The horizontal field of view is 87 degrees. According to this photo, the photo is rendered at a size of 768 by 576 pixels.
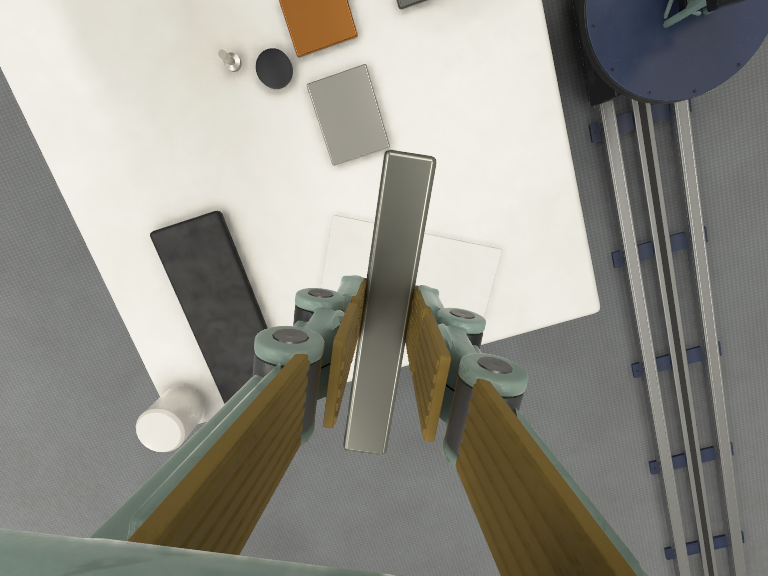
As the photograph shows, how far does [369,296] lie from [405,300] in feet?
0.06

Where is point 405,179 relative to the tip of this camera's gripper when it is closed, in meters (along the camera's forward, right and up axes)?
(-0.002, 0.009, 0.070)

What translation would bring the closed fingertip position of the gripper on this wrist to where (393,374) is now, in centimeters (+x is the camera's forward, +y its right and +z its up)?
(2.4, 0.4, -3.0)

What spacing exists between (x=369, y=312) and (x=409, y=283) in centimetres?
2.6

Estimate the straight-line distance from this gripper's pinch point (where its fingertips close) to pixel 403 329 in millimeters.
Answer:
20

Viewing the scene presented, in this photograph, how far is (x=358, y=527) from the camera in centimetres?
174.4

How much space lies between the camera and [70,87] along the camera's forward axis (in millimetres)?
654

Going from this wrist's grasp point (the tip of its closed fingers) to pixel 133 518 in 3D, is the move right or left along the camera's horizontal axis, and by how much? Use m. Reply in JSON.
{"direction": "left", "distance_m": 0.037}

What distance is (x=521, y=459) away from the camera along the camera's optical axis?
8.8 cm

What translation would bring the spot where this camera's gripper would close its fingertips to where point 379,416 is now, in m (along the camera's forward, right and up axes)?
(0.031, -0.004, -0.055)

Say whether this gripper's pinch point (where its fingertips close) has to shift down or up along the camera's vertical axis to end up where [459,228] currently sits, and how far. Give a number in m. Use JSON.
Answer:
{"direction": "up", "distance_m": 0.120}

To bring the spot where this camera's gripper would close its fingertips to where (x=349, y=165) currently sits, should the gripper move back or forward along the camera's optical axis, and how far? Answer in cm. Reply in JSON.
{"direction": "forward", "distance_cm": 47.7}

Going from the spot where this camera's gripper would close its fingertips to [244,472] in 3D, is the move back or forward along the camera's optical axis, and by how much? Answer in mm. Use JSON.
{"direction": "back", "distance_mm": 118}

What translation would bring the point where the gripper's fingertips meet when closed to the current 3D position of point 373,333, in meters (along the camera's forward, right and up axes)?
(0.018, -0.007, -0.007)

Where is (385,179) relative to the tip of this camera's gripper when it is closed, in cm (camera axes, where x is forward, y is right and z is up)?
(-0.2, 0.0, 7.0)

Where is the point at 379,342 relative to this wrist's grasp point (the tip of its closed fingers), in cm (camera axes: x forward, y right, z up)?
(2.0, -0.3, -1.2)

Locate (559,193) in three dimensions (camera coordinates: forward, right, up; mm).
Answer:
(683, 295, 159)

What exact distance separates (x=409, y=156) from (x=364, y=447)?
163 millimetres

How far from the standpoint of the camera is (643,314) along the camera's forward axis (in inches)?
57.41

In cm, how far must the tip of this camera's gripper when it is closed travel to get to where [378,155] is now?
52.9
